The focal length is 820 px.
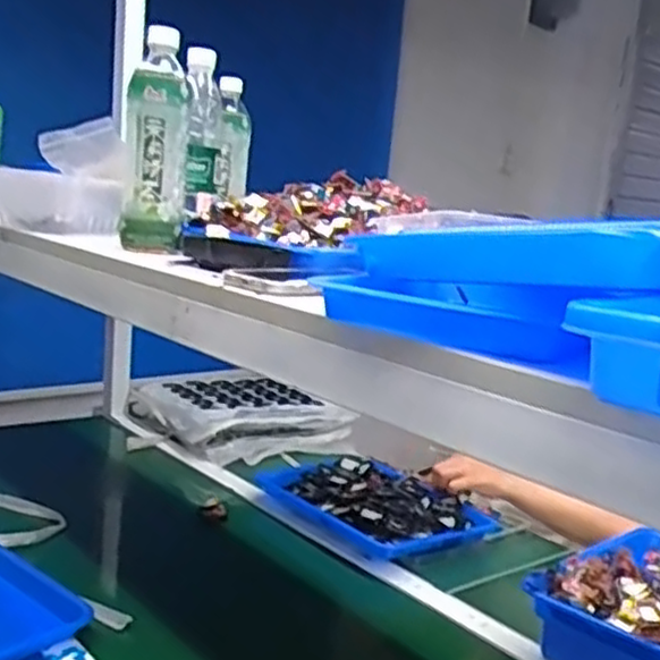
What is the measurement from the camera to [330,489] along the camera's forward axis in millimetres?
1246

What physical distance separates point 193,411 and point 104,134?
610 mm

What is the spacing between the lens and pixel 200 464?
1407mm

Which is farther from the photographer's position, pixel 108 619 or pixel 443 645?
pixel 443 645

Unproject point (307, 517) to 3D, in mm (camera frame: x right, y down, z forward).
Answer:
(-33, 280, 1216)

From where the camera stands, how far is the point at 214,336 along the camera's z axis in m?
0.65

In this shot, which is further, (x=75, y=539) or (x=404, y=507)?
(x=75, y=539)

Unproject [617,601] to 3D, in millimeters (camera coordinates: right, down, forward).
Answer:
(294, 278, 827)

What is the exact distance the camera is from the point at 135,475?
156.3 centimetres

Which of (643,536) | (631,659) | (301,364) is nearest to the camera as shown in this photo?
(301,364)

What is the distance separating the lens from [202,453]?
1.42m

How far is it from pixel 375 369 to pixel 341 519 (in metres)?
0.71

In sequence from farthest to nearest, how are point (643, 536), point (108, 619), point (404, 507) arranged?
1. point (404, 507)
2. point (643, 536)
3. point (108, 619)

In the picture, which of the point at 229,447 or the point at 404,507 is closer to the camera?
the point at 404,507

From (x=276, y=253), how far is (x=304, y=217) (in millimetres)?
70

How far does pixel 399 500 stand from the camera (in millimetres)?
1197

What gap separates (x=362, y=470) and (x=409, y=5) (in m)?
1.61

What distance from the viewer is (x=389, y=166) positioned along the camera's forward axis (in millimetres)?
2509

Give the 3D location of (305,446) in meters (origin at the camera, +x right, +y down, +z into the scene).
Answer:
(-0.046, 0.218, 1.531)

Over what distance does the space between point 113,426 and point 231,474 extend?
0.30 m

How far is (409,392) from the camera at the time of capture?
488 mm

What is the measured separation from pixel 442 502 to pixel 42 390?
1333 mm

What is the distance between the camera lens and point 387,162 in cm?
248.5
